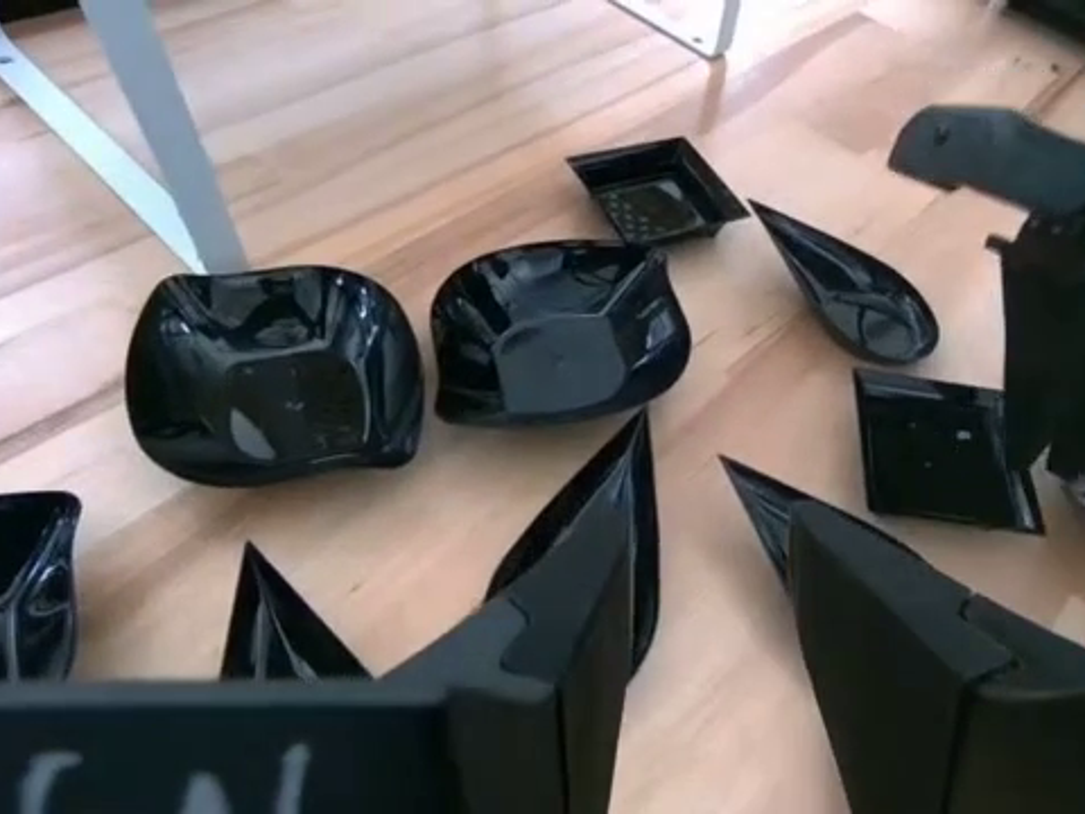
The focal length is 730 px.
Suppose the square plate at <943, 475> moved straight down the image without any sideways drift. Would it end up in the left half of the frame?
no
From which side should air be blown at the pointed plate at <866, 304> to move it away from the photo's middle, left or right?
left
Sweeping sideways from the photo's centre, which direction gets you to the square plate at <943, 475> before you hit the edge, right or left?
right
If the photo were mistakenly rotated 180 degrees and then flipped left-to-right, which side of centre would the pointed plate at <866, 304> be on, right or left?
right
